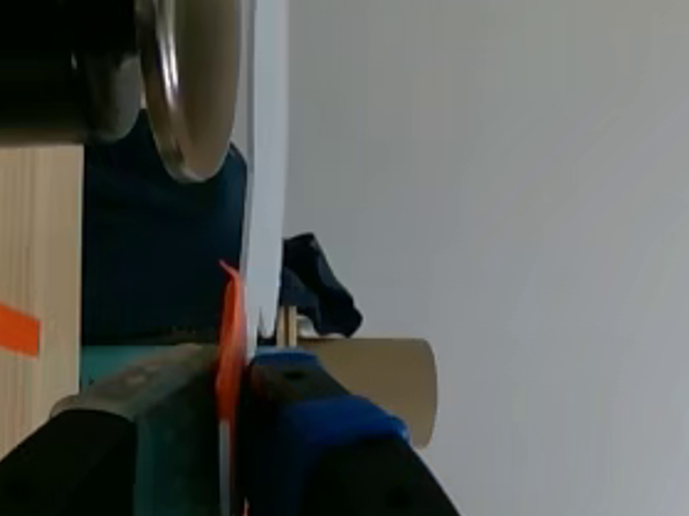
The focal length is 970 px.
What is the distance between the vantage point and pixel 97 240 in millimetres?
590

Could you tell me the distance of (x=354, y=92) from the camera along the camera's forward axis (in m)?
1.039

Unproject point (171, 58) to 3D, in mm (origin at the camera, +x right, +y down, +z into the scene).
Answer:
(-22, -25, 124)

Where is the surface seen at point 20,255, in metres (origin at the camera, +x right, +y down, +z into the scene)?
(-0.156, -0.001, 0.466)

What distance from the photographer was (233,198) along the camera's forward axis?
0.677 m

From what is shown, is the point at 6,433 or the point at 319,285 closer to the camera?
the point at 6,433

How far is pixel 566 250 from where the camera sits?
43.57 inches

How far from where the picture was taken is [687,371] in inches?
46.29

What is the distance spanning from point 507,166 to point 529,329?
0.211m

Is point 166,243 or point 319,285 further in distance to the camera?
point 319,285

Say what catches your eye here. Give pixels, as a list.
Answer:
- paddle (267,48)

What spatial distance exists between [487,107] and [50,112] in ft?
3.066

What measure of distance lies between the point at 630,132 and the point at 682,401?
1.205 ft

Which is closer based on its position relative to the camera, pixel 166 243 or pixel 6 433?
pixel 6 433

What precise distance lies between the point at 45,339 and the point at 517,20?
667 millimetres

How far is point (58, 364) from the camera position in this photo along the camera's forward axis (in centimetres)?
50.9

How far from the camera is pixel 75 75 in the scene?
13.1 cm

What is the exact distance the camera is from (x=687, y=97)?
1.025m
